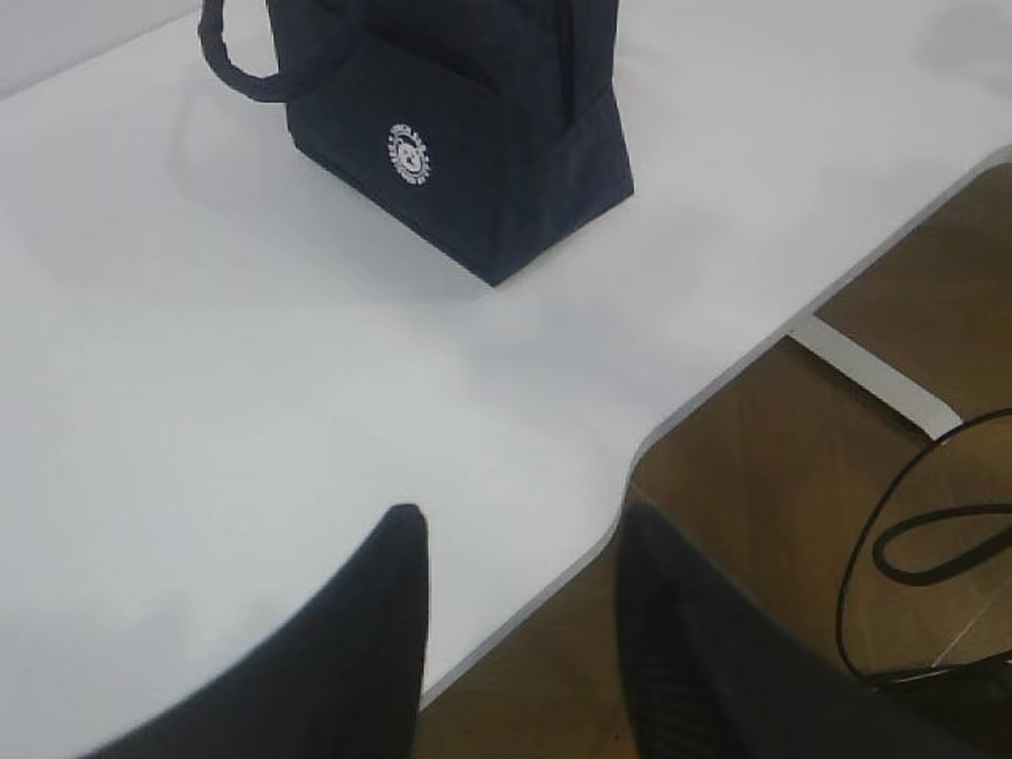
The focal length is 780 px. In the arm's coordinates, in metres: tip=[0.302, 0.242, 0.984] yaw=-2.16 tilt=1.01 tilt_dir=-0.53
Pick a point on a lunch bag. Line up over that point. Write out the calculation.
Lunch bag: pixel (460, 128)
Going straight down, the gripper lands: below the image
Offset right in the image ~ -0.040 m
Offset up in the image ~ 0.286 m
Image right, in the arm's axes = (cos(yaw), sin(yaw)) = (cos(-2.16), sin(-2.16)) = (-0.556, -0.831)
Image up, in the arm's axes = (-sin(yaw), cos(yaw)) = (0.831, -0.556)
Move = offset right * image right + offset up * image up = -0.040 * (-0.556, -0.831) + 0.286 * (0.831, -0.556) = (0.260, -0.126) m
Goal = tip + move = (0.302, 0.242) + (0.260, -0.126) = (0.562, 0.116) m
Length of the move = sqrt(0.260**2 + (-0.126)**2) = 0.289 m
Lined up to begin with (within 0.02 m)? 0.289 >= 0.02, so no
